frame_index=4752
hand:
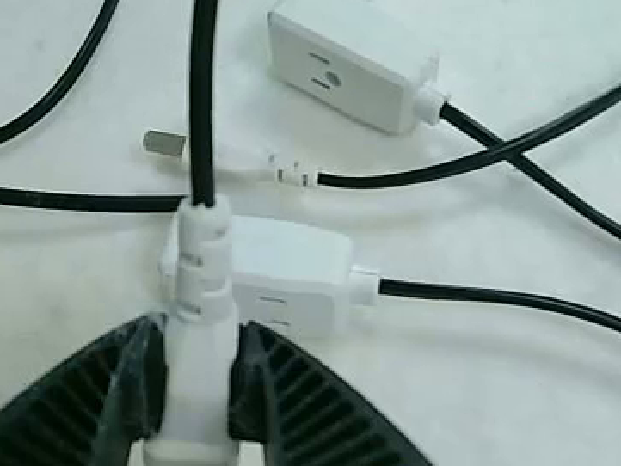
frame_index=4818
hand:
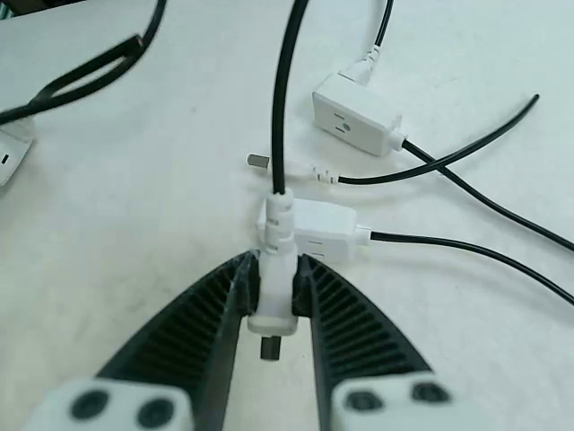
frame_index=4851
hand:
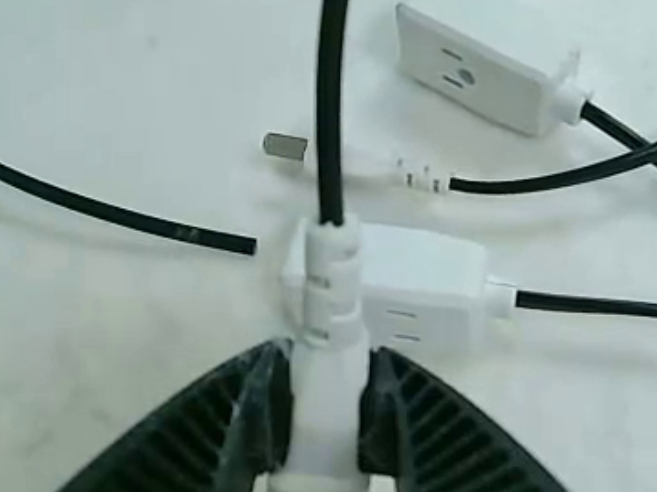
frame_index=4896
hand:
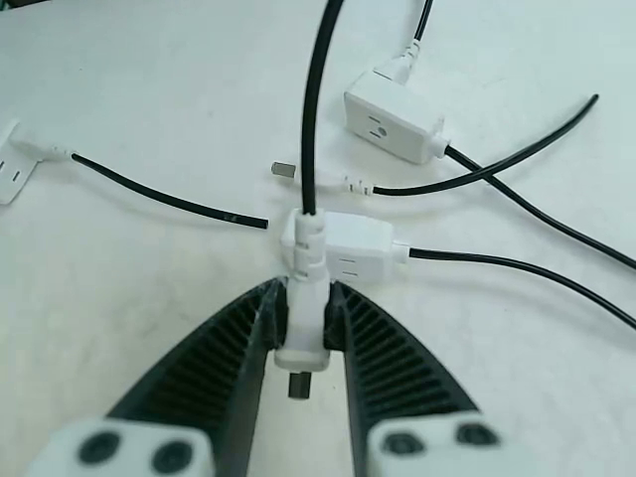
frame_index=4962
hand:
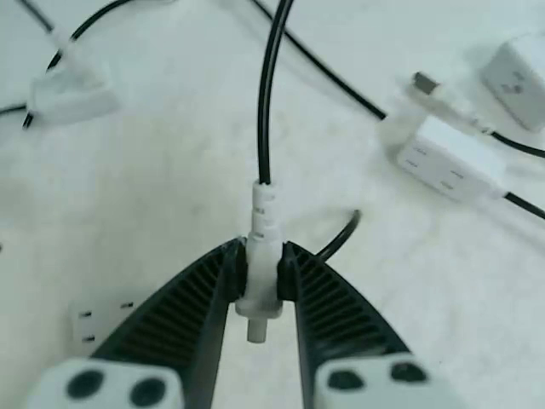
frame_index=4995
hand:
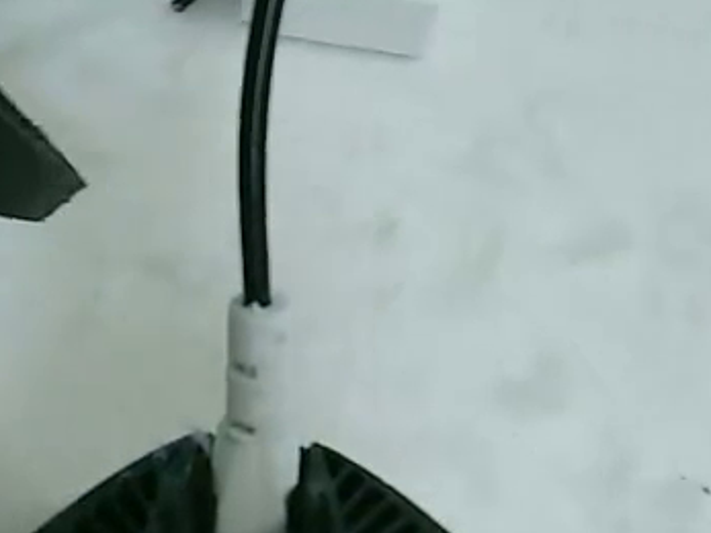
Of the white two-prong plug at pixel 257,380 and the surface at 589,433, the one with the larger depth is the surface at 589,433.
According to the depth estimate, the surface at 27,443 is 172 mm from the camera.
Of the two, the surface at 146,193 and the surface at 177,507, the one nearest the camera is the surface at 177,507.
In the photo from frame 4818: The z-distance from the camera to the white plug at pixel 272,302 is 134 mm.
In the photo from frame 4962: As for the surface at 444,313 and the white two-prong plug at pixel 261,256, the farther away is the surface at 444,313.
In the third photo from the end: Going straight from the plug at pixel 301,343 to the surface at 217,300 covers 101 mm.
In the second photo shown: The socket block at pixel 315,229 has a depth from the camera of 192 mm.
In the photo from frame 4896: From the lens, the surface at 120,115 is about 283 mm away.
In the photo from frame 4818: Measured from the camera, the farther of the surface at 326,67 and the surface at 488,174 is the surface at 326,67.
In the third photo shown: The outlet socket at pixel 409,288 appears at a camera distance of 191 mm.
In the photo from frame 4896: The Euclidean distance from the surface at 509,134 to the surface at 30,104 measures 305 mm.
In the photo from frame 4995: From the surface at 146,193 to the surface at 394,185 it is 55 mm.
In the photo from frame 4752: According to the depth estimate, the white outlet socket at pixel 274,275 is 192 mm from the camera.
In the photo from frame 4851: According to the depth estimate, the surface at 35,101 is 276 mm from the camera.
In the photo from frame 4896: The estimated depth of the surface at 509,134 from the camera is 226 mm.
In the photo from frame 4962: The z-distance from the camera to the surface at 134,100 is 245 mm.
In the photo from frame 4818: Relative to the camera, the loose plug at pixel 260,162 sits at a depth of 228 mm.
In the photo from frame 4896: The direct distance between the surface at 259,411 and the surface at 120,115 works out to 202 mm.
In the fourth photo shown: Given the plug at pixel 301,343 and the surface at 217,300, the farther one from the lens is the surface at 217,300.
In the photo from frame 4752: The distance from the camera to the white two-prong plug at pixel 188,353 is 132 mm.
